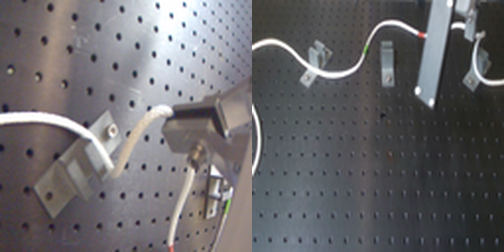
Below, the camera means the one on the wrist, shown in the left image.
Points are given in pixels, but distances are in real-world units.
The distance separating the point at (124, 180) and the point at (6, 124) is roughly 123mm.
Taking depth into account, the point at (2, 182) and the point at (115, 121) are 113mm apart.
Depth comparison of the point at (115, 121) and the point at (2, 182): the farther is the point at (115, 121).
In this image, the depth of the point at (6, 124) is roughly 147mm.
Along the camera's viewing axis, the point at (124, 180) is 213mm out.
The image puts the point at (38, 162) at a depth of 162mm.
The depth of the point at (79, 237) is 185mm.
